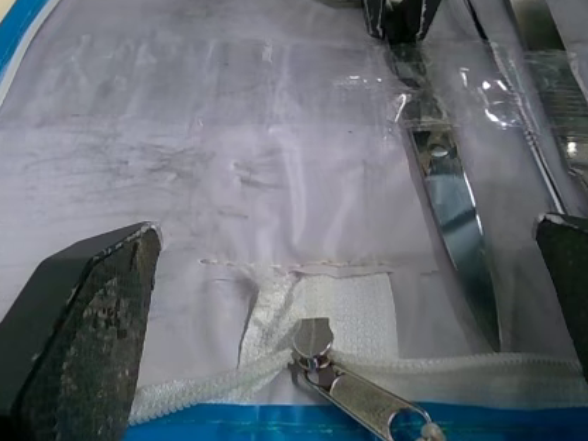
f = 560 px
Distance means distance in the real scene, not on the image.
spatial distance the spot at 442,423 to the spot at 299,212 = 5.0cm
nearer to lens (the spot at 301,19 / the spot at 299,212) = the spot at 299,212
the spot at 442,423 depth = 9.0cm
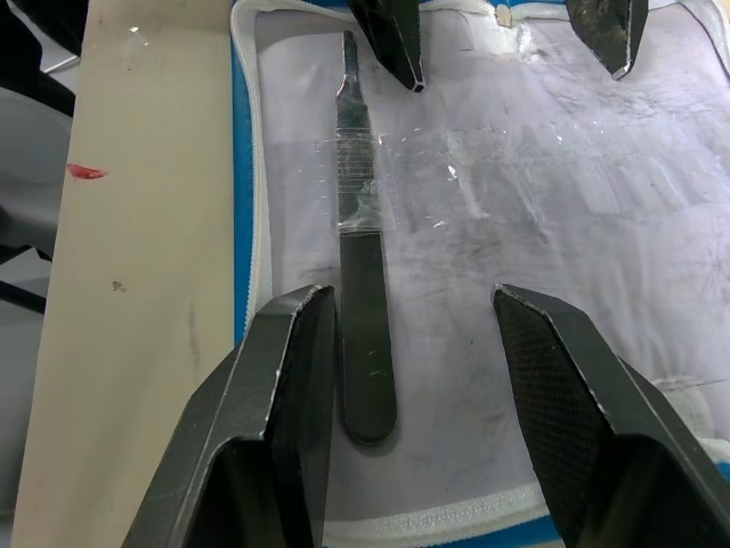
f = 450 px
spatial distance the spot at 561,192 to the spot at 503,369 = 5.2cm
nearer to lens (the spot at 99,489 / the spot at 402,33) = the spot at 99,489
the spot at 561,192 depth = 11.7cm
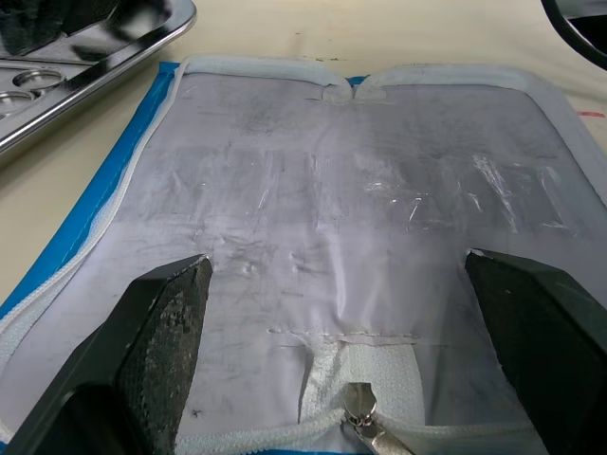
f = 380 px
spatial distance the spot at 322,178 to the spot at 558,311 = 8.2cm
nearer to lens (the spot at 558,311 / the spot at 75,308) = the spot at 558,311
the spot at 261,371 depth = 9.2cm
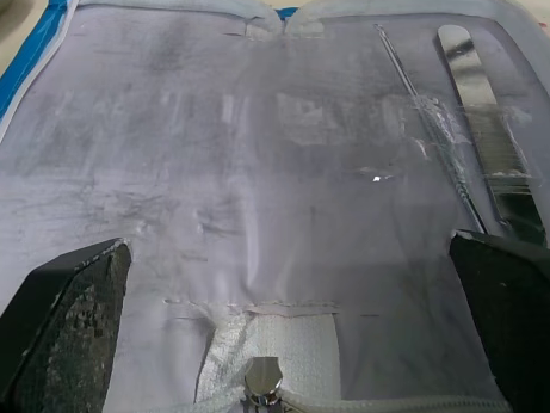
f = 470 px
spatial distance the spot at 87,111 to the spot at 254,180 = 6.3cm
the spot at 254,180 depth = 12.8cm
